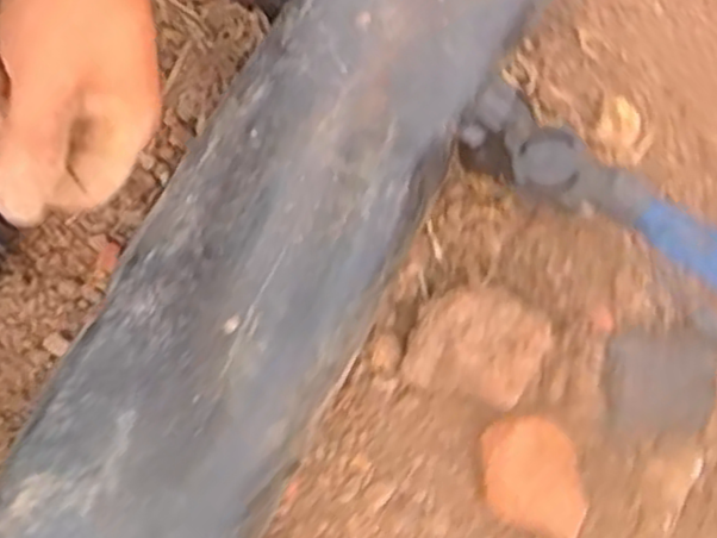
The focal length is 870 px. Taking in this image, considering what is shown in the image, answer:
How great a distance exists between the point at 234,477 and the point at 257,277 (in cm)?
7.9

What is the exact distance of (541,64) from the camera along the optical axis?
0.47 metres

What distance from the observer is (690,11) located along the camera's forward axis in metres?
0.50

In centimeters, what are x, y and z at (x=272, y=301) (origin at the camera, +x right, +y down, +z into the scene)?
(-3.5, 1.3, 34.9)

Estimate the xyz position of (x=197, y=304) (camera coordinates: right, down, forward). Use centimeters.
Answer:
(-6.6, 1.4, 35.7)

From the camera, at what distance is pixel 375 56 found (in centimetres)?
37.5

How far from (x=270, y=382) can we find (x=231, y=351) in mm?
20

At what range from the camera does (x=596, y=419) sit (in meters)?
0.41

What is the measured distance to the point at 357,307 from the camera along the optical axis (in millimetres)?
361

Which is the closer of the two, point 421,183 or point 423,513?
point 421,183

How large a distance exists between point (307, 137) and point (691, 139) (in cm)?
22.0

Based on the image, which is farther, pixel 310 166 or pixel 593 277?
pixel 593 277

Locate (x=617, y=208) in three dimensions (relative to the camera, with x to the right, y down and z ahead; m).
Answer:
(0.112, -0.026, 0.380)

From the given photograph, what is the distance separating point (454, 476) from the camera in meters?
0.41

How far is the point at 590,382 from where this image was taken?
41.2 cm

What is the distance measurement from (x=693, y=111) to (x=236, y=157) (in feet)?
0.85

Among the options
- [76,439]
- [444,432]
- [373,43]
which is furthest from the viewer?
[444,432]

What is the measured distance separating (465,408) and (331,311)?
105 mm

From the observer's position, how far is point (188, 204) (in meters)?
0.37

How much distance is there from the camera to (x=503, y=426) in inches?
15.79

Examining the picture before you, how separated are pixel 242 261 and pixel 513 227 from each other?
0.487ft

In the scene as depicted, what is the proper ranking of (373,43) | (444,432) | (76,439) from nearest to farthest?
1. (76,439)
2. (373,43)
3. (444,432)
